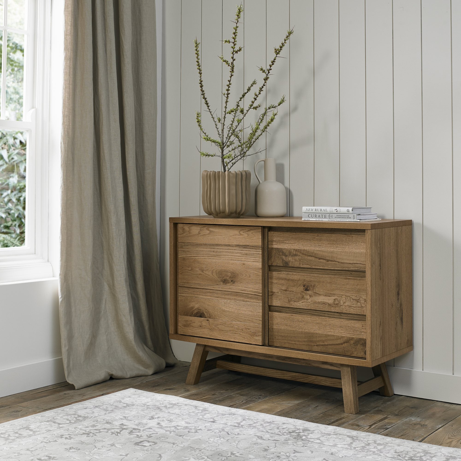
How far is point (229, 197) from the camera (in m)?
2.51
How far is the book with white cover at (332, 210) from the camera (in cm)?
216.0
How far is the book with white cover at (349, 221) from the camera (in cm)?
212.9
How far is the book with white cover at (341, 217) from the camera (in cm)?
215.8
